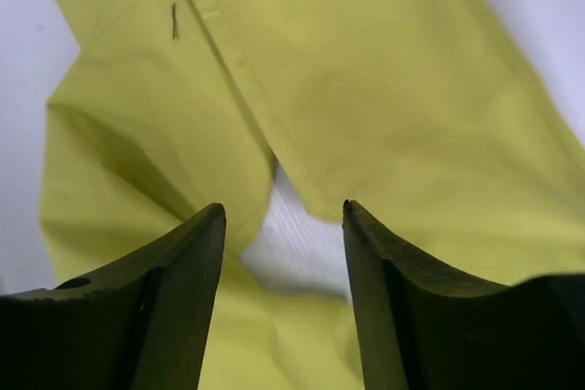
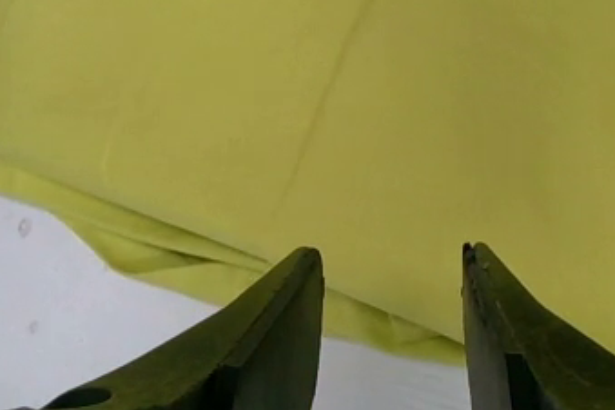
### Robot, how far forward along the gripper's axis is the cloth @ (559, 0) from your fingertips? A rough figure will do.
approx. 134 millimetres

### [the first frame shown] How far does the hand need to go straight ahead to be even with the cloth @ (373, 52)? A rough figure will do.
approx. 166 millimetres

